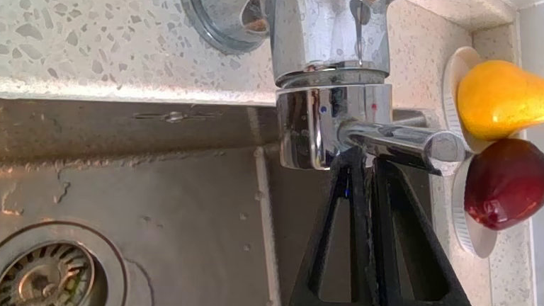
Estimate how far from the lens point (345,183) is. Answer: 11.7 centimeters.
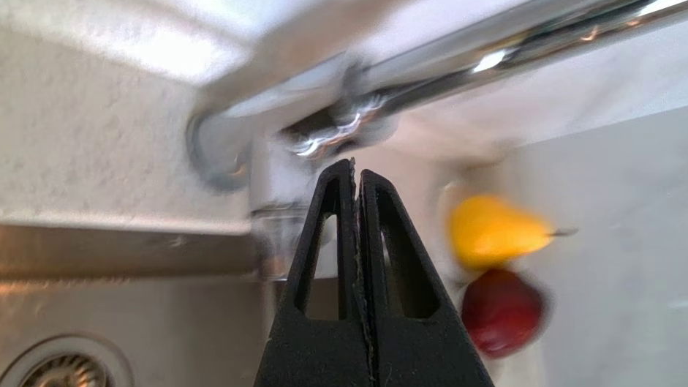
Estimate how far from the lens point (116,77) is. Answer: 23.4 centimeters.
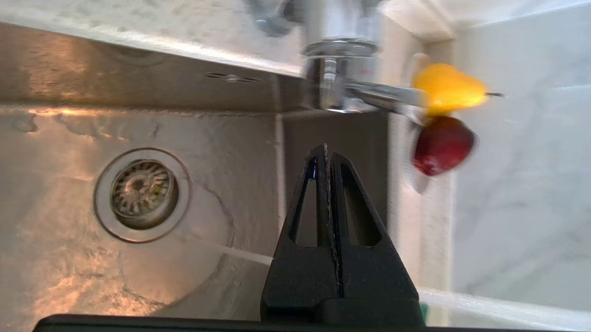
Estimate how far from the lens point (510,204) is. Answer: 44.6 centimeters.
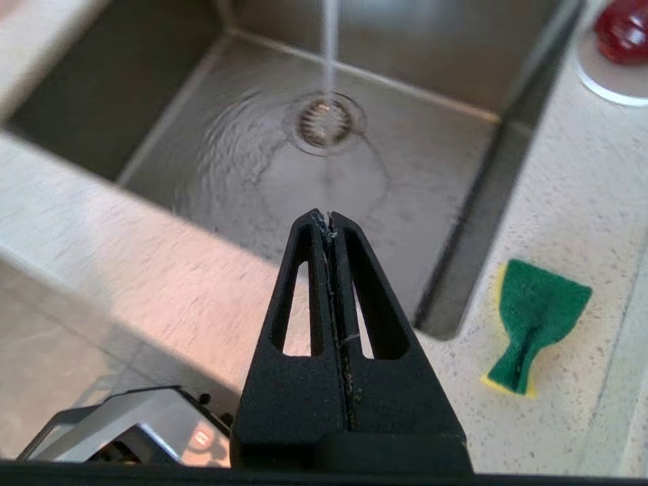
Estimate how far from the lens point (371,218) is. Answer: 59.4 centimeters.
